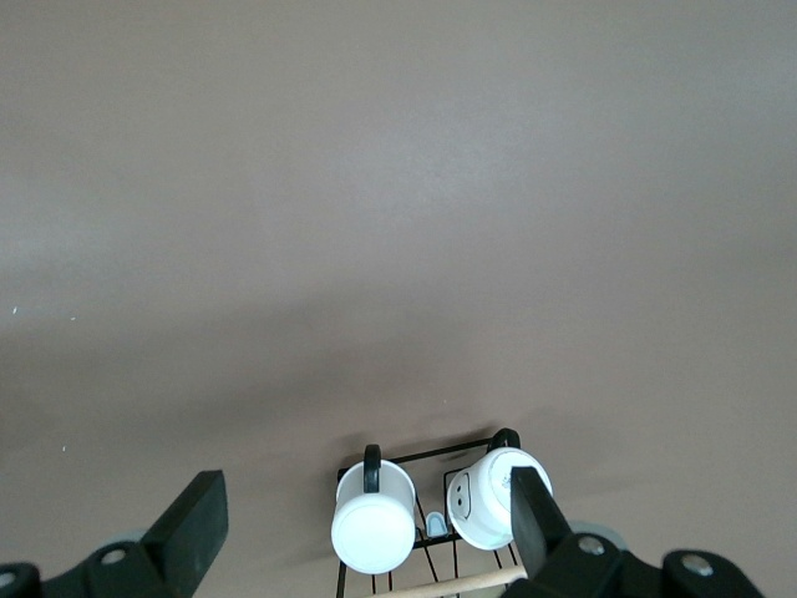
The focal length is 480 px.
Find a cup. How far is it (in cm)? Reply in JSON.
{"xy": [375, 511], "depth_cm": 48.4}
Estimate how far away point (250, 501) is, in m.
0.63
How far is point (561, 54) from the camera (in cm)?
55.5
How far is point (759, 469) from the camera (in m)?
0.66
